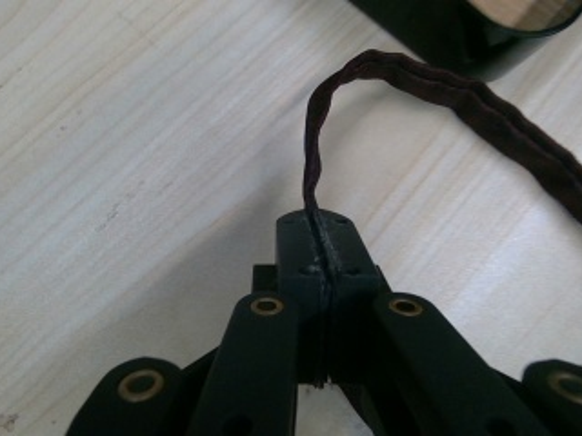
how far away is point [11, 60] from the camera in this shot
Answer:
Roughly 12.8 cm.
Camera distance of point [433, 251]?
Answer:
Roughly 12.9 cm from the viewpoint.
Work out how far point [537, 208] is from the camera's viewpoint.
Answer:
13.4 cm or so.
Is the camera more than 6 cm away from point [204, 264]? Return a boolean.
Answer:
True
